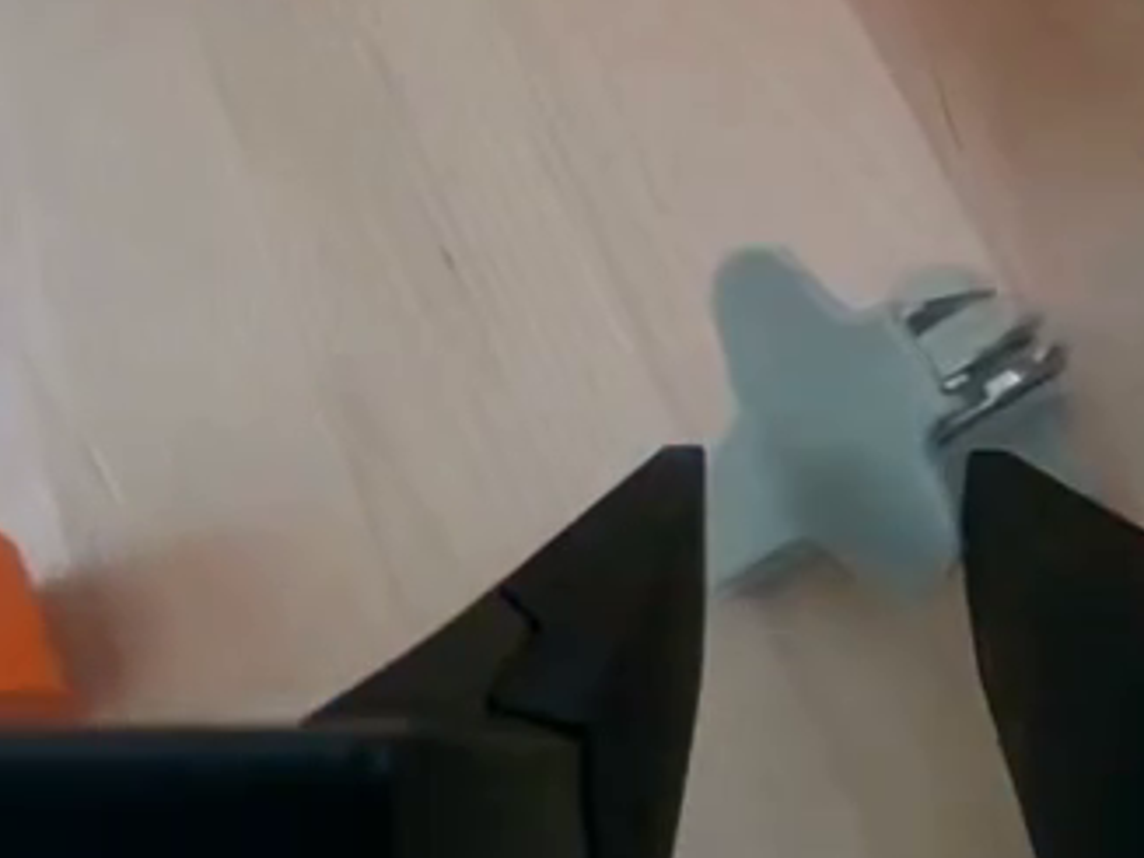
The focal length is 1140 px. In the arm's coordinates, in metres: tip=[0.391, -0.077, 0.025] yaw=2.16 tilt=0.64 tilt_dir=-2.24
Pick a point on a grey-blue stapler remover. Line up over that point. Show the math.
Grey-blue stapler remover: at (830, 425)
Going straight down, the gripper lands at: (885, 526)
Offset right in the picture ~ -0.007 m
Offset up in the picture ~ 0.012 m
Picture right, in the arm's axes = (cos(yaw), sin(yaw)) = (cos(2.16), sin(2.16)) = (-0.556, 0.831)
Picture up, in the arm's axes = (-sin(yaw), cos(yaw)) = (-0.831, -0.556)
Move = offset right * picture right + offset up * picture up = -0.007 * (-0.556, 0.831) + 0.012 * (-0.831, -0.556) = (-0.006, -0.012) m
Goal = tip + move = (0.391, -0.077) + (-0.006, -0.012) = (0.385, -0.089) m
Length of the move = sqrt((-0.006)**2 + (-0.012)**2) = 0.013 m
Lined up to begin with (within 0.02 m)? 0.013 < 0.02, so yes
